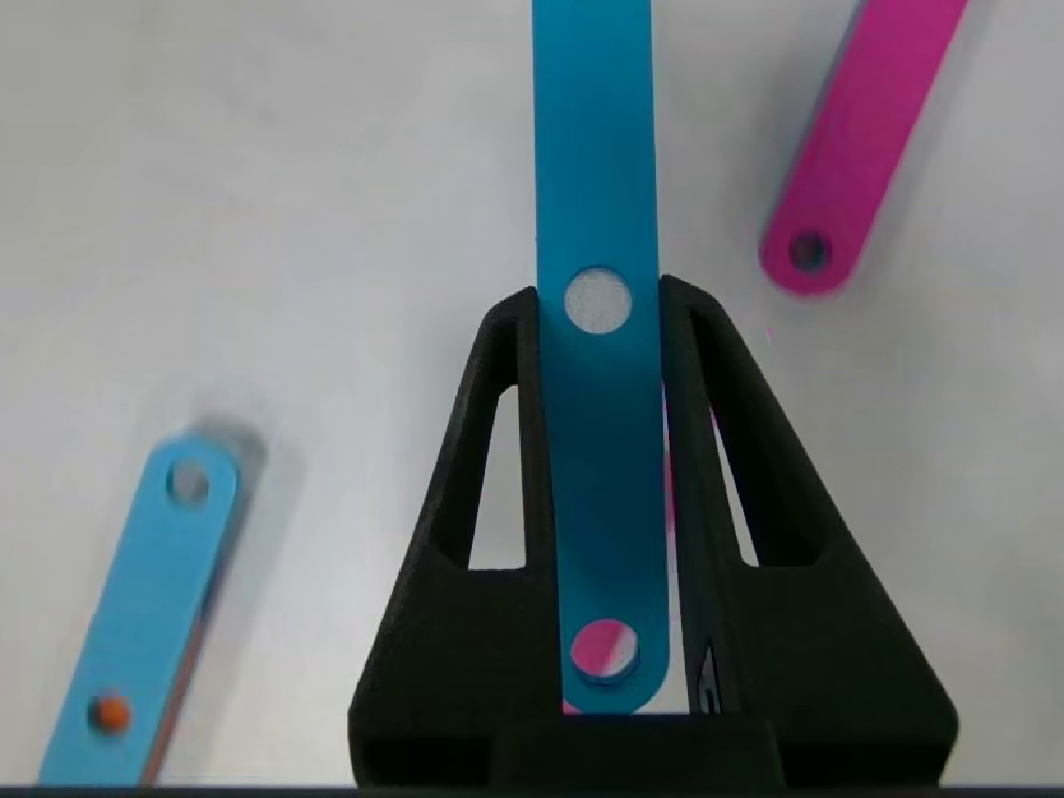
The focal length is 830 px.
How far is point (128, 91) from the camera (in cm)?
18.9
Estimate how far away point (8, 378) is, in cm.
18.5
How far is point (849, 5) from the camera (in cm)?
19.0
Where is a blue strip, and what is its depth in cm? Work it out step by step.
Pixel: (597, 134)
Edges: (541, 315), (657, 311)
Size in pixels = sqrt((657 - 541)^2 + (315 - 311)^2) = 116 px
Physical size: about 1.8 cm
Depth = focal length * physical size / size in pixels = 830 * 1.8 / 116 = 12.9 cm
